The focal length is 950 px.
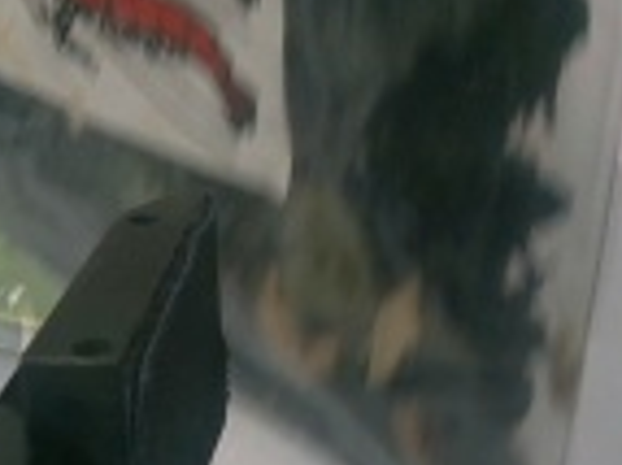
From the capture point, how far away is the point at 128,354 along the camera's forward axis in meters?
0.071

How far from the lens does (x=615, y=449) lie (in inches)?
8.00

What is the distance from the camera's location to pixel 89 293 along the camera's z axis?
0.081 metres

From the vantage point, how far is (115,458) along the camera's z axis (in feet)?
0.230

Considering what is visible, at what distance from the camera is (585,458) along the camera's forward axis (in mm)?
203
